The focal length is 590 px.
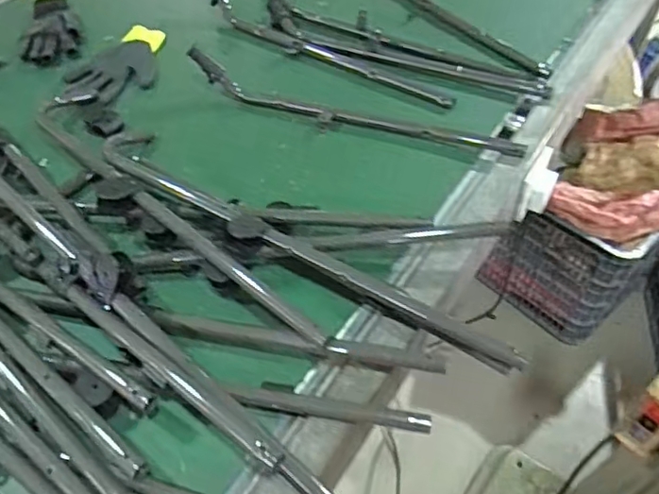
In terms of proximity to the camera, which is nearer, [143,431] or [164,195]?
[143,431]

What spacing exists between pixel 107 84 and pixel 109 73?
0.105 feet

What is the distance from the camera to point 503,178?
2.796 ft

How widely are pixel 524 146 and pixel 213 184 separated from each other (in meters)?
0.456

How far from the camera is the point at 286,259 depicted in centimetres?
71.5

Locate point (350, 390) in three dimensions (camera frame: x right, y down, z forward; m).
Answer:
(0.023, 0.153, 0.630)

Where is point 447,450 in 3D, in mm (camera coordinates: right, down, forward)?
(287, 493, 1433)

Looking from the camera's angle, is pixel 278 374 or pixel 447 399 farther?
pixel 447 399

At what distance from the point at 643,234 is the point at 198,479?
1.217m

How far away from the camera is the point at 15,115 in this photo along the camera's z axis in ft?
3.155

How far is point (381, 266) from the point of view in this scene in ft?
2.480

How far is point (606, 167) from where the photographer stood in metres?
1.478

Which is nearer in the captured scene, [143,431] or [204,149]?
[143,431]

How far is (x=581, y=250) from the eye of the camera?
143.6cm

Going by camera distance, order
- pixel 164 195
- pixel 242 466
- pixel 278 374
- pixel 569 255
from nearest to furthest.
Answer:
pixel 242 466 → pixel 278 374 → pixel 164 195 → pixel 569 255

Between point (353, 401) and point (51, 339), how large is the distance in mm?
334

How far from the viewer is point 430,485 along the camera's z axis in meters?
1.389

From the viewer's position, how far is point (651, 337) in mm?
1706

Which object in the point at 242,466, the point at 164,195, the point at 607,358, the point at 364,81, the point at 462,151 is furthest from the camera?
the point at 607,358

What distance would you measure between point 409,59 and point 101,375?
0.719 m

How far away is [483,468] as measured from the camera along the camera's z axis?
138.3 cm

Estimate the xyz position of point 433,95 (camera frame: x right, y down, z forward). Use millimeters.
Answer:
(169, -245, 971)

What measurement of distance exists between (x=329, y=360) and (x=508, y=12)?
0.879m
